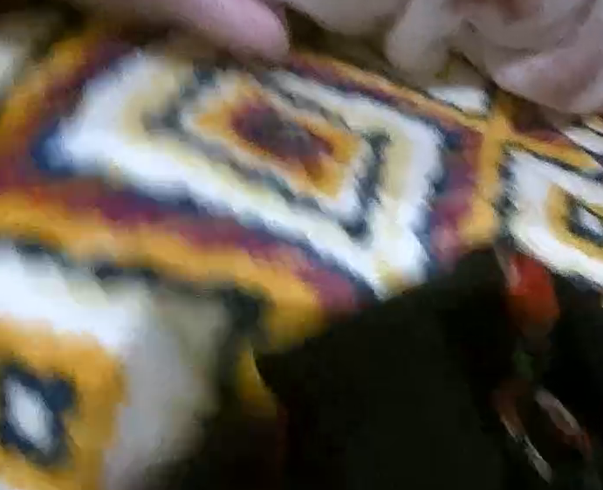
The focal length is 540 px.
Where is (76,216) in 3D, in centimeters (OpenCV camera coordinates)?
(-6.1, -0.8, 13.6)

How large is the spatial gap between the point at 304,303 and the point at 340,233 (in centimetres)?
3.5

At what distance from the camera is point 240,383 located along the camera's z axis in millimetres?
126

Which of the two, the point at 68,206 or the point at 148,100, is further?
the point at 148,100

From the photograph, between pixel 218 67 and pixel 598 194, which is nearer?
pixel 218 67

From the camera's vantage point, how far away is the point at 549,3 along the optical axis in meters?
0.18

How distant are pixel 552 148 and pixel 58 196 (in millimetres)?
228

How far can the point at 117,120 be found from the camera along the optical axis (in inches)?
6.14

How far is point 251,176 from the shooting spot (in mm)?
165

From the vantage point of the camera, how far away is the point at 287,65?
219mm

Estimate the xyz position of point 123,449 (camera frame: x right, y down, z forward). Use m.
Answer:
(-0.042, 0.045, 0.111)

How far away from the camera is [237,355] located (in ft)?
0.42

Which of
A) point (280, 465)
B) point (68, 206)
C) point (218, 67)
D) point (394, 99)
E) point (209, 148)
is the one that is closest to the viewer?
point (280, 465)

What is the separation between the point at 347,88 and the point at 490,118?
0.08 metres

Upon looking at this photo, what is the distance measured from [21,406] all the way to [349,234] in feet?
0.36

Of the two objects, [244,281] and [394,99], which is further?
[394,99]

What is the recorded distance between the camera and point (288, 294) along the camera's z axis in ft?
0.47

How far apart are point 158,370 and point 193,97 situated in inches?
3.73

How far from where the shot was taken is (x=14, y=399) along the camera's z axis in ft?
0.37

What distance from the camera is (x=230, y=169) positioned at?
0.533ft

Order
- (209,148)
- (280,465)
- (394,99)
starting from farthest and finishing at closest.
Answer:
(394,99)
(209,148)
(280,465)

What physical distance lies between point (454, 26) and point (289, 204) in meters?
0.11

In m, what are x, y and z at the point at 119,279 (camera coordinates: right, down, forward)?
(-0.046, 0.008, 0.130)
